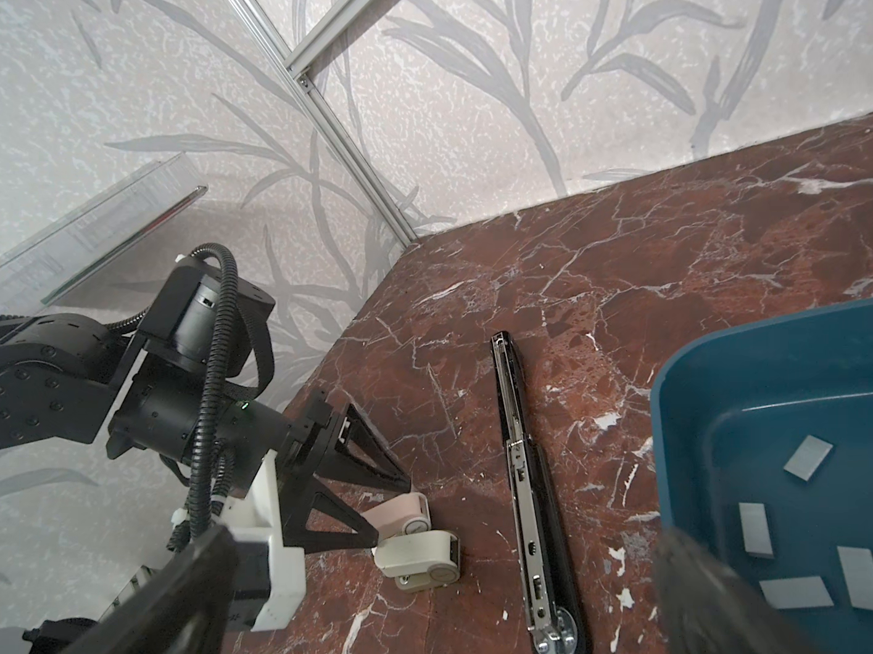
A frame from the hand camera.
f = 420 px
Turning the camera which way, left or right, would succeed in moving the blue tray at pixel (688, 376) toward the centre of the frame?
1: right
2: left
1
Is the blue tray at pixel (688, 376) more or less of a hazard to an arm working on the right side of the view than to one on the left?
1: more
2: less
1
